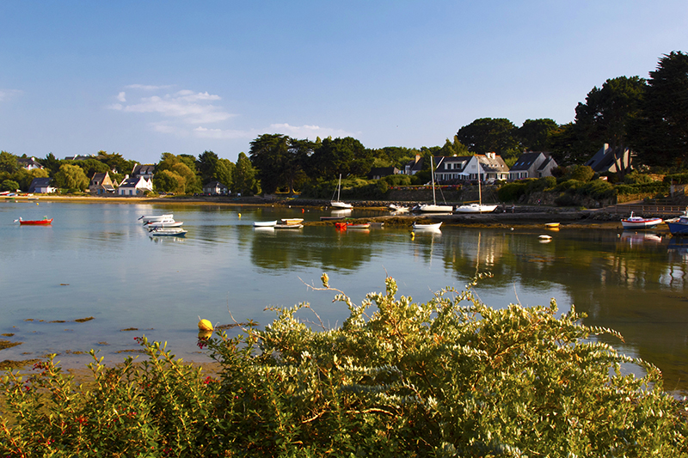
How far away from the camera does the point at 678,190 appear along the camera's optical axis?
179 feet

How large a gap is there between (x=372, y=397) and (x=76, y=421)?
2.67 metres

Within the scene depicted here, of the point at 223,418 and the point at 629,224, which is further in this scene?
the point at 629,224

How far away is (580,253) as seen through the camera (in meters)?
33.2

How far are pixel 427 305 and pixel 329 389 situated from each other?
2236 mm

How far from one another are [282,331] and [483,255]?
1175 inches

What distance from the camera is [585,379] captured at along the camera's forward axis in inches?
172

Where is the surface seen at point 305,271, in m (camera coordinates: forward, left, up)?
(26.05, 2.17, -2.39)

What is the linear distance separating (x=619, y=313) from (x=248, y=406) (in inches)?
654

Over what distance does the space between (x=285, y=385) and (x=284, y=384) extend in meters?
0.03

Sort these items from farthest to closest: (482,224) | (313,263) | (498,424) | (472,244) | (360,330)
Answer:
1. (482,224)
2. (472,244)
3. (313,263)
4. (360,330)
5. (498,424)

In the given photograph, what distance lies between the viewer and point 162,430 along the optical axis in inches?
173

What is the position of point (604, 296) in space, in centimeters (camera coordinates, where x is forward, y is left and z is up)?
(1977, -1120, -289)

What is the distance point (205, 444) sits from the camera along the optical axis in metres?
4.35

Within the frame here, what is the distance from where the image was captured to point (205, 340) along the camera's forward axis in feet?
18.5

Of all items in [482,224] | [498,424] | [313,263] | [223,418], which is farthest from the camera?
[482,224]

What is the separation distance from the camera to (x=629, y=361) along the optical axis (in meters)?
5.02

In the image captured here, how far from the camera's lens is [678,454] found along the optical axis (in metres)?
3.85

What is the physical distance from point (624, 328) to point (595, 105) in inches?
2506

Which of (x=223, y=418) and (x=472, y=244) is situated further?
(x=472, y=244)

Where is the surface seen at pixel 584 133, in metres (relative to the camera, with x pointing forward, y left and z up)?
(68.75, -36.01, 14.30)

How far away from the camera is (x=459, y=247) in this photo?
3816cm

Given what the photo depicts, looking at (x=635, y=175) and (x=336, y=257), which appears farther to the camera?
(x=635, y=175)
